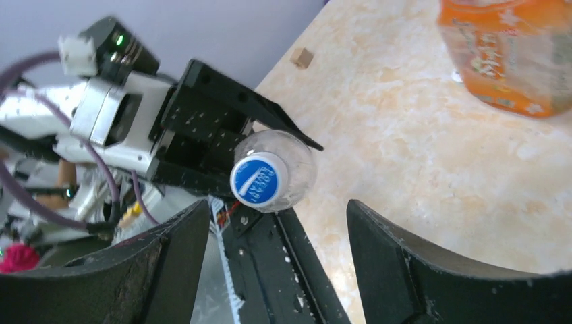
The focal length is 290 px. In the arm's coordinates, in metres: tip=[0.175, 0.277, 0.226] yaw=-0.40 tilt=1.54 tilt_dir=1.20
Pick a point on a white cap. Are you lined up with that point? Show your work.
White cap: pixel (259, 175)
Where the gripper would land, going straight down: (426, 288)
Error right in the image ≈ -0.007 m
Error up in the image ≈ 0.017 m
Image right, in the arm's axes = (cos(yaw), sin(yaw)) = (cos(-0.40), sin(-0.40)) = (0.921, -0.389)
Image up, in the arm's axes = (-sin(yaw), cos(yaw)) = (0.389, 0.921)
Move = error right × image right + error up × image up = -0.007 × (0.921, -0.389) + 0.017 × (0.389, 0.921) = (0.000, 0.018) m
Goal = tip + move = (0.175, 0.277) + (0.000, 0.018) = (0.175, 0.295) m
Distance to move = √(0.000² + 0.018²) = 0.018 m
Lined up (within 0.02 m)? 0.018 < 0.02, so yes
